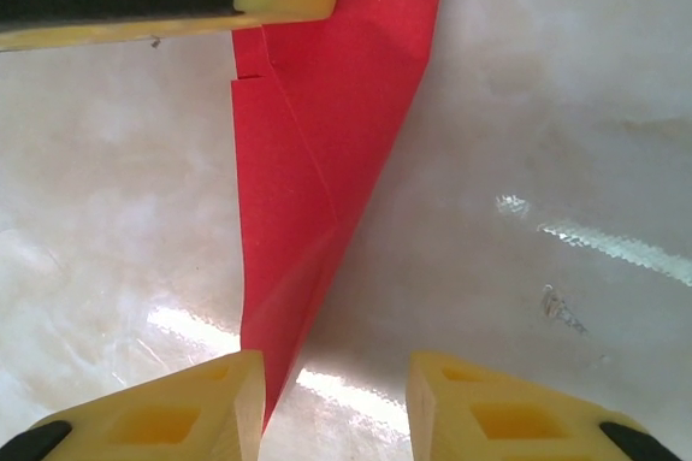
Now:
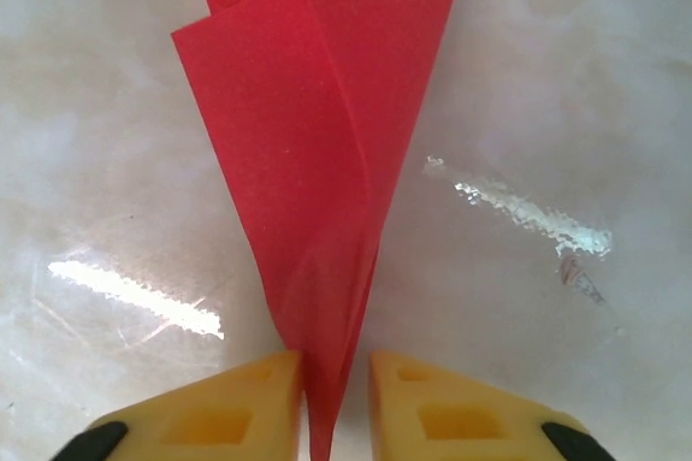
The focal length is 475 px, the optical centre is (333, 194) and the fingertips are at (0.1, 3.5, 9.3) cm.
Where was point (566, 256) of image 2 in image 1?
[546, 292]
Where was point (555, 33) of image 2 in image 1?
[516, 106]
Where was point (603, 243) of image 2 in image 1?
[580, 280]
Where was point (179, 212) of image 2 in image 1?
[231, 263]
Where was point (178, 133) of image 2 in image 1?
[228, 203]
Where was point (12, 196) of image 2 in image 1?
[115, 255]
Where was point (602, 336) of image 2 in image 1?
[590, 363]
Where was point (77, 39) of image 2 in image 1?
[158, 140]
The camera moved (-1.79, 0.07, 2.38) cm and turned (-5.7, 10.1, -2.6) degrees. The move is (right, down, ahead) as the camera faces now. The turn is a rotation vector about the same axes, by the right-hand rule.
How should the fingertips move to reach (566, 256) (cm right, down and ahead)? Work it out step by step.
In image 1: (546, 292)
Lens distortion: small
With the camera's turn undone = (546, 292) rotated by (5.7, -10.1, 2.6) degrees = (446, 246)
Shift in x = 446 − 566 = -120 px
Pixels from centre = 446 − 333 = 113 px
Depth = (focal length × move right − pixels from centre × move ahead) / shift = (475 × (-1.79) − 113 × 2.38) / (-120) = (-850.25 − 268.94) / (-120) = -1119.19 / (-120) = 9.3 cm
Right of the camera = (x − centre x) × depth / focal length = (566 − 333) × 9.3 / 475 = 4.6 cm
Down from the camera = (y − centre y) × depth / focal length = (256 − 194) × 9.3 / 475 = 1.2 cm
Offset = (right, down, depth) − fingertips = (4.6, 1.2, 9.3) − (0.1, 3.5, 9.3) = (4.5, -2.3, 0.0) cm
Would closing now pinch that exact spot? no
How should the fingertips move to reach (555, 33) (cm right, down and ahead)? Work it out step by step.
In image 1: (516, 106)
Lens distortion: small
With the camera's turn undone = (516, 106) rotated by (5.7, -10.1, 2.6) degrees = (433, 68)
Shift in x = 433 − 555 = -122 px
Pixels from centre = 433 − 333 = 100 px
Depth = (focal length × move right − pixels from centre × move ahead) / shift = (475 × (-1.79) − 100 × 2.38) / (-122) = (-850.25 − 238) / (-122) = -1088.25 / (-122) = 8.9 cm
Right of the camera = (x − centre x) × depth / focal length = (555 − 333) × 8.9 / 475 = 4.2 cm
Down from the camera = (y − centre y) × depth / focal length = (33 − 194) × 8.9 / 475 = -3.0 cm
Offset = (right, down, depth) − fingertips = (4.2, -3.0, 8.9) − (0.1, 3.5, 9.3) = (4.1, -6.5, -0.4) cm
Would closing now pinch that exact spot? no
